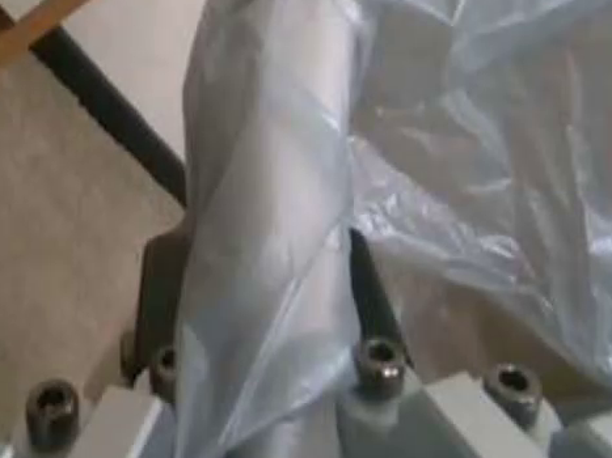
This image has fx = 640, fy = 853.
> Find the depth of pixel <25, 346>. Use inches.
Approx. 25 inches
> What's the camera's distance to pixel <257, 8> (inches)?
Approx. 5 inches
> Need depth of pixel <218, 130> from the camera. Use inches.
Approx. 5 inches
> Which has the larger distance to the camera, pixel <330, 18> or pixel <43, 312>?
Pixel <43, 312>
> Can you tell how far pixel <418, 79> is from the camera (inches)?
Approx. 6 inches
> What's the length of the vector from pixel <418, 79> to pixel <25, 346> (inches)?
Approx. 24 inches
